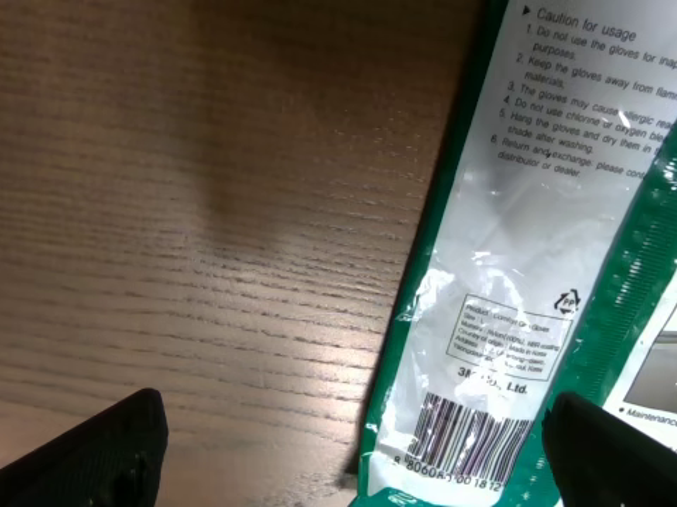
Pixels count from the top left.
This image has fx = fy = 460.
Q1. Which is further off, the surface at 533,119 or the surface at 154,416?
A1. The surface at 533,119

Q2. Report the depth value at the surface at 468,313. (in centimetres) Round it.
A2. Around 14 cm

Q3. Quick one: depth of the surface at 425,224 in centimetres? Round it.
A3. Around 13 cm

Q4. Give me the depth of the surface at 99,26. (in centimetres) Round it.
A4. Around 12 cm

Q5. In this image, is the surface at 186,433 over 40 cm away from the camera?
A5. Nope

